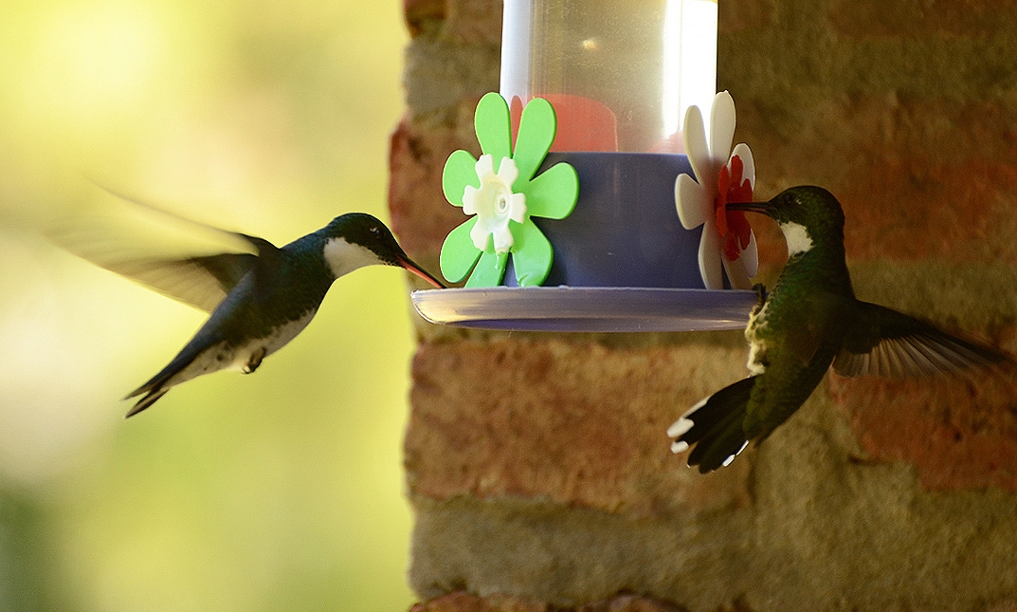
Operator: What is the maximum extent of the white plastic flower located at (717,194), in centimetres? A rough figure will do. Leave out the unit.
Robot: 6
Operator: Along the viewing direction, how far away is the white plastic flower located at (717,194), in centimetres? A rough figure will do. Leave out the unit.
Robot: 50
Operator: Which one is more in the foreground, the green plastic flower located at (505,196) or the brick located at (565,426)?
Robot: green plastic flower
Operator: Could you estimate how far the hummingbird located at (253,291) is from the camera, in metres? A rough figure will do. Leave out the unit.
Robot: 0.52
